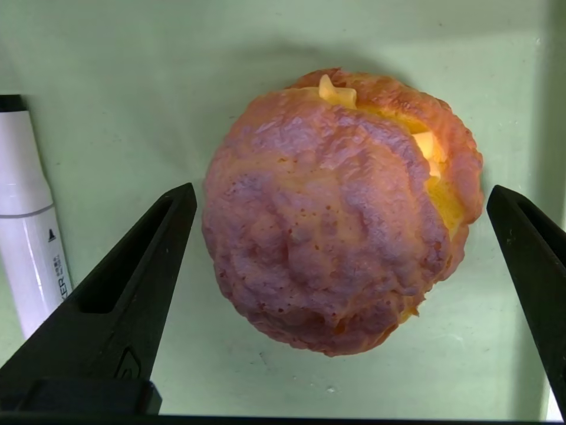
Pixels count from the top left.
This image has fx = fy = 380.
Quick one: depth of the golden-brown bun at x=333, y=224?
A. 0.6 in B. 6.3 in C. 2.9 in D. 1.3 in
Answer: C. 2.9 in
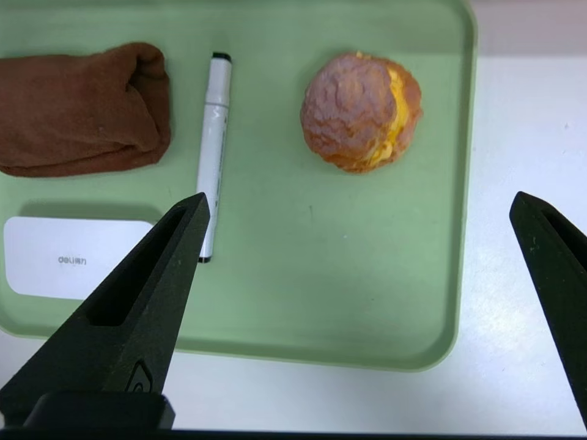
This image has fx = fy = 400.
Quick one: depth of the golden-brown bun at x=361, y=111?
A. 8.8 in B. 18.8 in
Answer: A. 8.8 in
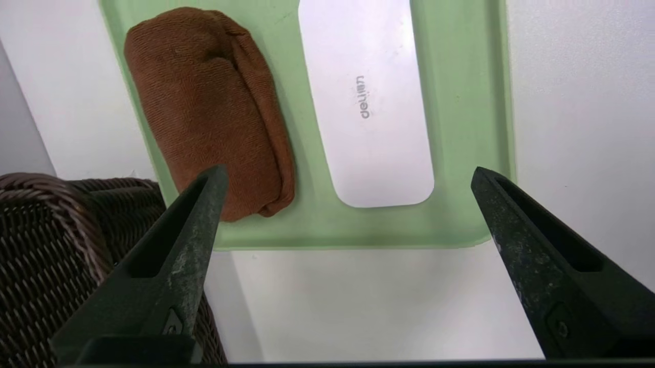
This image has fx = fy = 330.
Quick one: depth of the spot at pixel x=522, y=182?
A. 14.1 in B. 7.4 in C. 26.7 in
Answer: B. 7.4 in
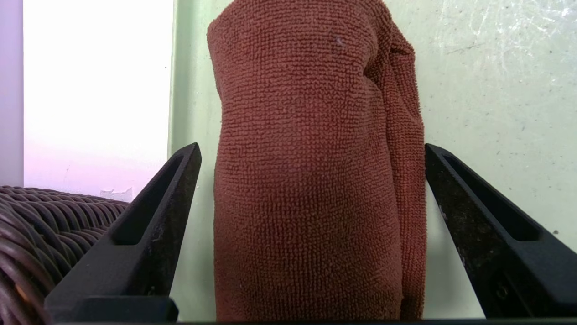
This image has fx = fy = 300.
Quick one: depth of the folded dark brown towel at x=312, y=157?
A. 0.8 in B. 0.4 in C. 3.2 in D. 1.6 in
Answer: C. 3.2 in
